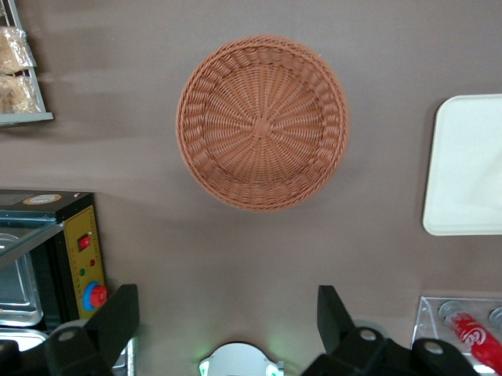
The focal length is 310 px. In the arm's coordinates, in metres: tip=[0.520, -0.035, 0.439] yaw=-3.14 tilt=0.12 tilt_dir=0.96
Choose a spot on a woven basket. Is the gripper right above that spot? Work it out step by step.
Woven basket: pixel (262, 117)
Where the gripper would land: (260, 161)
Gap right in the picture ≈ 0.004 m
Gap up in the picture ≈ 0.079 m
Picture right, in the arm's axes = (cos(yaw), sin(yaw)) = (cos(-3.14), sin(-3.14)) = (-1.000, -0.002)
Picture up, in the arm's axes = (-sin(yaw), cos(yaw)) = (0.002, -1.000)
Move = gap right × picture right + gap up × picture up = 0.004 × (-1.000, -0.002) + 0.079 × (0.002, -1.000) = (-0.004, -0.079) m
Goal = tip + move = (0.520, -0.035) + (-0.004, -0.079) = (0.516, -0.114) m
Length of the move = √((-0.004)² + (-0.079)²) = 0.079 m
Lined up (within 0.02 m)? 0.079 ≥ 0.02, so no
